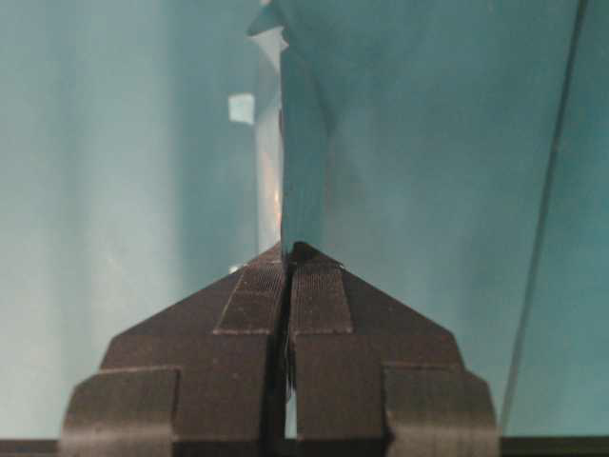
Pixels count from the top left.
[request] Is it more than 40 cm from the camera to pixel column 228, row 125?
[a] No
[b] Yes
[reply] [a] No
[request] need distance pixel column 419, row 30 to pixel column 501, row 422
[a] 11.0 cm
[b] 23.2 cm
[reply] [b] 23.2 cm
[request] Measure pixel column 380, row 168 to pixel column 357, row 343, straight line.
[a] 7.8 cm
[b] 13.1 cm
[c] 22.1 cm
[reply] [c] 22.1 cm
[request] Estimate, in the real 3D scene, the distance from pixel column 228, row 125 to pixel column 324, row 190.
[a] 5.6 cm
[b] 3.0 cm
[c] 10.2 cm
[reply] [a] 5.6 cm
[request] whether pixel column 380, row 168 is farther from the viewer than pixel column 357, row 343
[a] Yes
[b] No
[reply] [a] Yes
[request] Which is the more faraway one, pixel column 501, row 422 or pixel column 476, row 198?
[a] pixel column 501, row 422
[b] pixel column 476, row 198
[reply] [a] pixel column 501, row 422
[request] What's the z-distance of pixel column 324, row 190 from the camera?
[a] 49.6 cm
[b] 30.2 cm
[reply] [b] 30.2 cm
